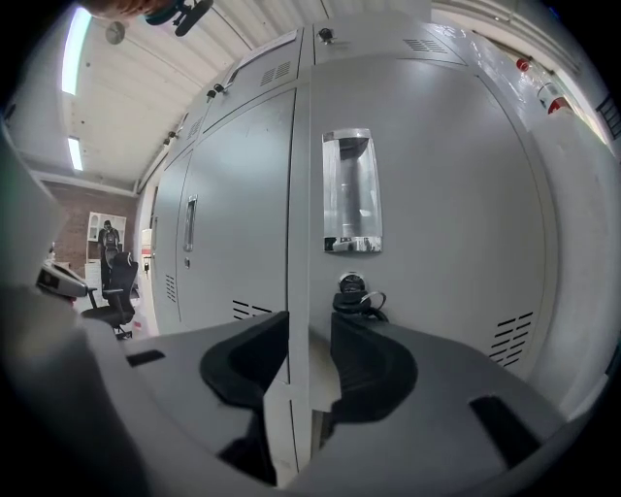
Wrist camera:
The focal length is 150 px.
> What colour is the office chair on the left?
The office chair is black.
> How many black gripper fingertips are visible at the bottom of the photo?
Two
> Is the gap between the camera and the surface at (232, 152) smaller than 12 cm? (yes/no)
no
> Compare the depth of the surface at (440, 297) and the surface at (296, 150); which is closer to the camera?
the surface at (440, 297)
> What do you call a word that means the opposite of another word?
An antonym
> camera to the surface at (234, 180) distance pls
about 18.9 cm
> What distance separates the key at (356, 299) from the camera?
about 11.2 cm
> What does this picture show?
A gripper is held in front of grey metal lockers with shiny handles and a key ring hanging at a lock, with a chair in the room on the left.
